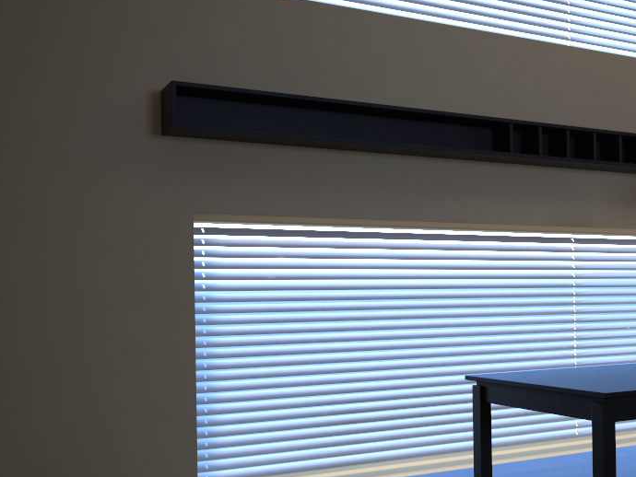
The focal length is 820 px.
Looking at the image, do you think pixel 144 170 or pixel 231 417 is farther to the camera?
pixel 231 417

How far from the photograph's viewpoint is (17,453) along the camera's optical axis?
3.64 m

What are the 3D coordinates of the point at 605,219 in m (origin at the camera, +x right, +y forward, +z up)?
(1.85, 5.16, 0.12)

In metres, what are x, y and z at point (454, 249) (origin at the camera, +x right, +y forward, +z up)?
(0.86, 5.07, -0.07)

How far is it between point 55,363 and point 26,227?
616 millimetres

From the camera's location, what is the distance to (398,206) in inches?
178

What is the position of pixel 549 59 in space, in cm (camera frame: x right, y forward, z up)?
(144, 506, 111)

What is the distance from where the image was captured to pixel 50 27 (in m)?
3.85

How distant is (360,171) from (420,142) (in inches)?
16.1

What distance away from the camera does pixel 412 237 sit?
4959mm

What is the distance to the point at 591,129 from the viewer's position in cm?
489

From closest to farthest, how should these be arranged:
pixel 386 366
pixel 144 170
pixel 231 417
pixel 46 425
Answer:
1. pixel 46 425
2. pixel 144 170
3. pixel 231 417
4. pixel 386 366

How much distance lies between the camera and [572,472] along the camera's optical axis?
4267mm

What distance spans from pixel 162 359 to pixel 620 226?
3071 mm

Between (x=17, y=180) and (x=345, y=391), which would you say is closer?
(x=17, y=180)

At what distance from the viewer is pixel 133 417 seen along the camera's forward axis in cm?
385

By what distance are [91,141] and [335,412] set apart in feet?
6.53

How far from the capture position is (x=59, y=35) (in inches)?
152

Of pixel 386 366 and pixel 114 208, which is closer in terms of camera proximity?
pixel 114 208

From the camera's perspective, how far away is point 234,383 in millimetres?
4447

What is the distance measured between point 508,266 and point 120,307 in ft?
8.40

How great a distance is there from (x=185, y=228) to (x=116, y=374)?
0.76 metres

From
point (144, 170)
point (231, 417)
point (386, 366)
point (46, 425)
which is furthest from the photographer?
point (386, 366)
